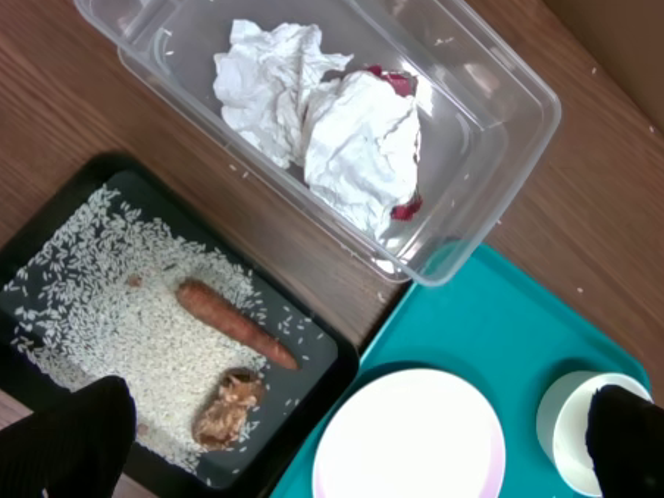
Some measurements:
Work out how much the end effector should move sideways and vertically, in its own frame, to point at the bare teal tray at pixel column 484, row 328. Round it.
It's 12 centimetres right and 22 centimetres down.
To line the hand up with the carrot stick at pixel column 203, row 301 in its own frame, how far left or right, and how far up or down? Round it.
Move the gripper 13 centimetres left and 14 centimetres down.
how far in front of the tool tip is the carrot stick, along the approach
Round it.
25 centimetres or so.
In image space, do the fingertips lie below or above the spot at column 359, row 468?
In the picture, the fingertips are above the spot at column 359, row 468.
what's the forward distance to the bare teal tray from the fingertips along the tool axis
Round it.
31 centimetres more.
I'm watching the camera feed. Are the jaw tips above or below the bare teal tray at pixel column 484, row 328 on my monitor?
In the 2D image, the jaw tips are below the bare teal tray at pixel column 484, row 328.
